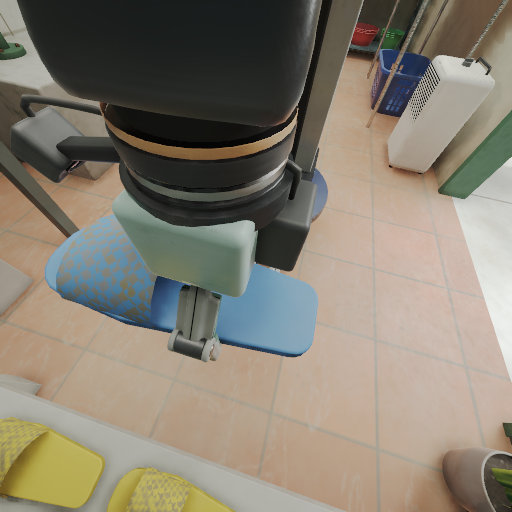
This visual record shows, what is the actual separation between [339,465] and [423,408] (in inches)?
12.23

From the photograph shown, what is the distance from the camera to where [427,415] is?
66.7 cm

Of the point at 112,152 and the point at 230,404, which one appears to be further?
the point at 230,404

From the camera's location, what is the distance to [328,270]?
0.927 meters

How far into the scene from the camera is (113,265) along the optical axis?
169 mm

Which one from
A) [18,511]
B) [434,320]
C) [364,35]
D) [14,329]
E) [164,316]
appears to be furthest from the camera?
[364,35]

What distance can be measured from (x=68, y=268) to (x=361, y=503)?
0.818 meters

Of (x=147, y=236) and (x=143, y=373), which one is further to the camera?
(x=143, y=373)

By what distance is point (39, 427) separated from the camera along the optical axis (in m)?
0.426

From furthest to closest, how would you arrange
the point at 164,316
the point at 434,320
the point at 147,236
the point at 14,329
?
the point at 434,320 → the point at 14,329 → the point at 164,316 → the point at 147,236

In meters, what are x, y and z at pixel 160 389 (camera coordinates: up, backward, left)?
(-0.390, -0.657, 0.279)

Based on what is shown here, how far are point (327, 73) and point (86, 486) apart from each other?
1044mm

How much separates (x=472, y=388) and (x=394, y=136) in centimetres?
134.0

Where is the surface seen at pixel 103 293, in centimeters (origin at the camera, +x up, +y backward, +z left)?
(-2.8, -17.1, 11.6)

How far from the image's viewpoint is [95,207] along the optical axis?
102.8 cm

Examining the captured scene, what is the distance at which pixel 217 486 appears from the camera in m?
0.412

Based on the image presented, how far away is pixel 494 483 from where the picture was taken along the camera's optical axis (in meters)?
0.500

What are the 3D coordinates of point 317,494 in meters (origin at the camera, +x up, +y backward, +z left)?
(-0.591, -0.558, -0.152)

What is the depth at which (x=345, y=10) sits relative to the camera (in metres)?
0.515

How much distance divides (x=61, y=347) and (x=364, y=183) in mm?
1509

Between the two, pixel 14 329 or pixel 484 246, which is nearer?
pixel 14 329

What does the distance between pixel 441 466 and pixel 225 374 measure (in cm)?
63.1

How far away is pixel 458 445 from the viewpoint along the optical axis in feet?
2.075
